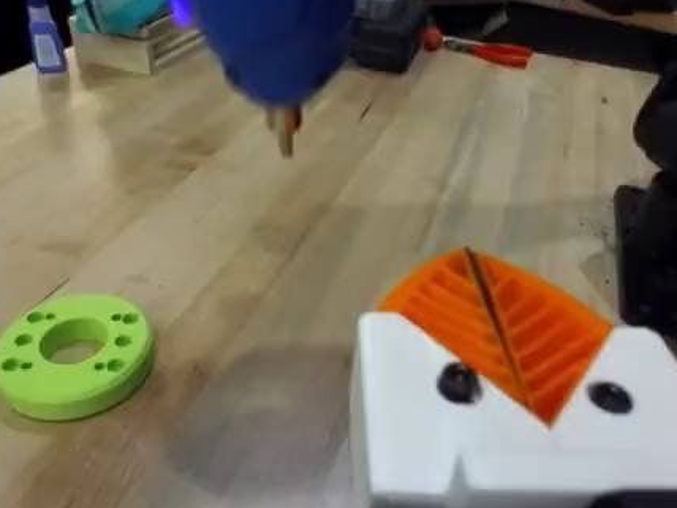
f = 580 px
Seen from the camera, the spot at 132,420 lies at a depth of 0.33 m.
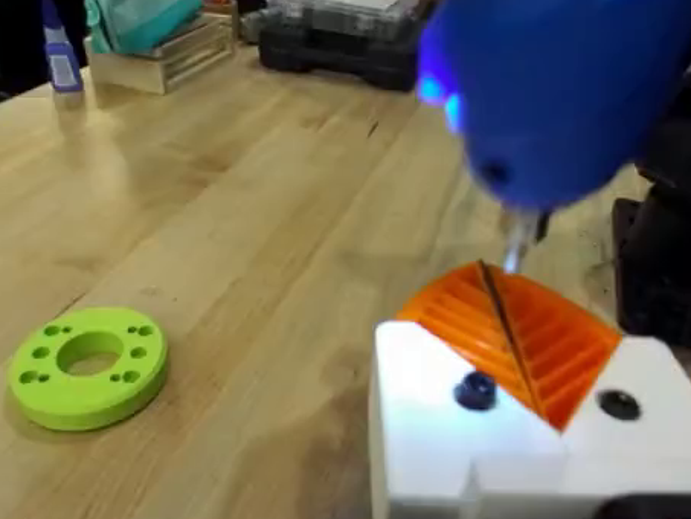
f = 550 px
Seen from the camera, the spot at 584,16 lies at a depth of 0.10 m.
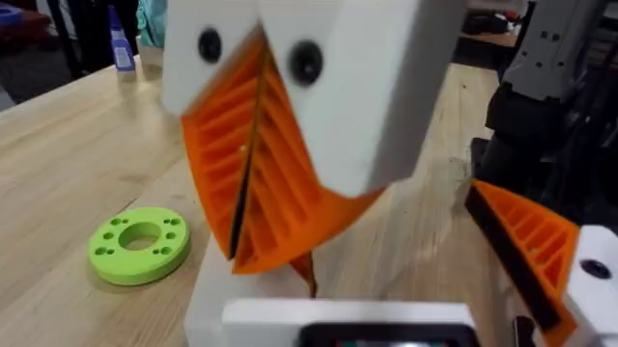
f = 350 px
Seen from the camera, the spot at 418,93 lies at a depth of 0.09 m.
